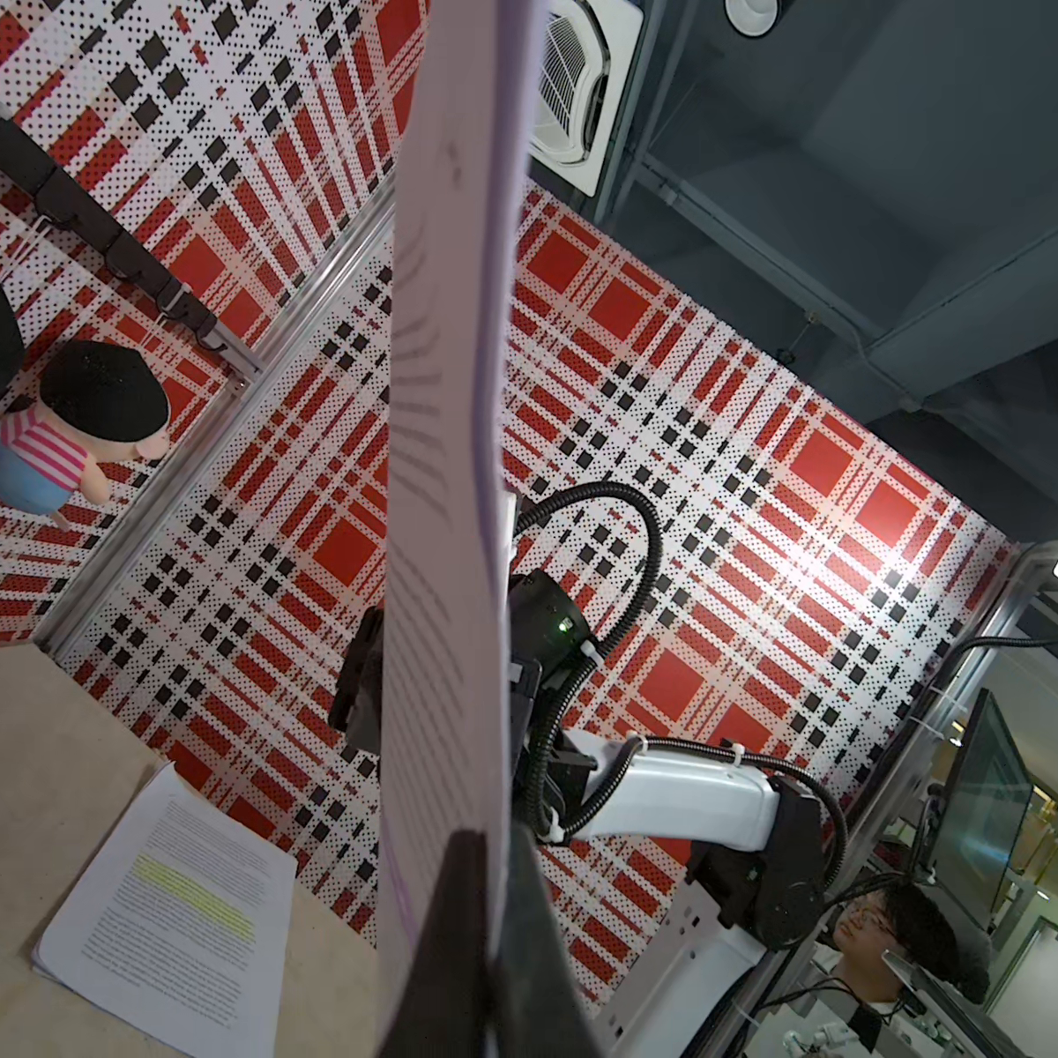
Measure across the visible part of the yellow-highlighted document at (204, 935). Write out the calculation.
Physical size ≈ 21.6 cm
Edge pixels: (93, 860), (280, 986)
Size in the image = √((280 - 93)² + (986 - 860)²) = 225 px
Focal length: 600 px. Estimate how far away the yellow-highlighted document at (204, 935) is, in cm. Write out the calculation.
Depth = focal length × physical size / size in the image = 600 × 21.6 / 225 = 57.6 cm
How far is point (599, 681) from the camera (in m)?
0.833
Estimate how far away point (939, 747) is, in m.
0.789
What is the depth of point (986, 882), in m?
0.740
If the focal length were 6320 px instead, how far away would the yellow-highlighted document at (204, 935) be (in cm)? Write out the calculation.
Depth = focal length × physical size / size in the image = 6320 × 21.6 / 225 = 606.7 cm
